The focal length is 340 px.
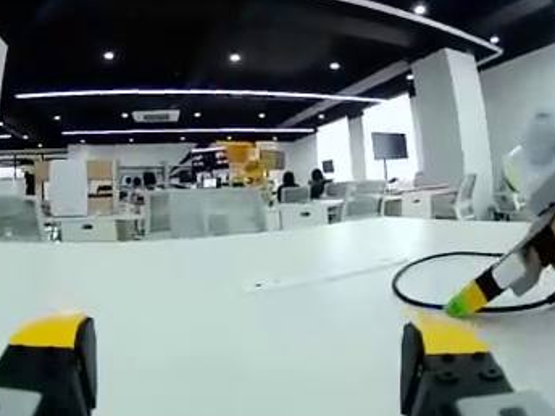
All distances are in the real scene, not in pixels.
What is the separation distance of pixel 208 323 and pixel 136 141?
5.58 metres

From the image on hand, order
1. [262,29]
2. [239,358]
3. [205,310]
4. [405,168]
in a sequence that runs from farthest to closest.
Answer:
[405,168]
[262,29]
[205,310]
[239,358]

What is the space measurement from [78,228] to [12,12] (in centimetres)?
264.8

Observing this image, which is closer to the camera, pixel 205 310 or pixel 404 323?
pixel 404 323

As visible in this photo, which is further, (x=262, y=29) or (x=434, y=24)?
(x=262, y=29)

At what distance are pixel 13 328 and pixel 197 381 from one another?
232mm

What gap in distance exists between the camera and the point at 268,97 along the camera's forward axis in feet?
17.50

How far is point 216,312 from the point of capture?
0.40m

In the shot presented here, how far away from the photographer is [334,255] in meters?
0.67

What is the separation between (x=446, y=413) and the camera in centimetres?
8.2

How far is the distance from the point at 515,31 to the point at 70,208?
224.97 inches

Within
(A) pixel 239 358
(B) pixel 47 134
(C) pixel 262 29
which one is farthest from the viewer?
(B) pixel 47 134

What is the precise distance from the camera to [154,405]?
0.20m

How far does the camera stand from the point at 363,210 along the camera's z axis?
2826 mm

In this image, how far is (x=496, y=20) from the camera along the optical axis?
3.33 m

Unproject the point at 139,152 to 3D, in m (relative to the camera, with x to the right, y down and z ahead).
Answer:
(-2.292, -0.893, 5.290)

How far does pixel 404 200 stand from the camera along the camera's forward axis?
9.692 feet

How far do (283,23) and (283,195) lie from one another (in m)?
2.31

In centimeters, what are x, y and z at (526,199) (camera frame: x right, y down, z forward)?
(20.5, 0.1, 22.4)

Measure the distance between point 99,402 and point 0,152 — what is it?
22.046 ft

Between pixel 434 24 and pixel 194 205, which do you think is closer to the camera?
pixel 194 205

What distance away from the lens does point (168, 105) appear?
17.075 ft

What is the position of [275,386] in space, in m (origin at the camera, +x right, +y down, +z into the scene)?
(0.001, 0.137, 0.236)
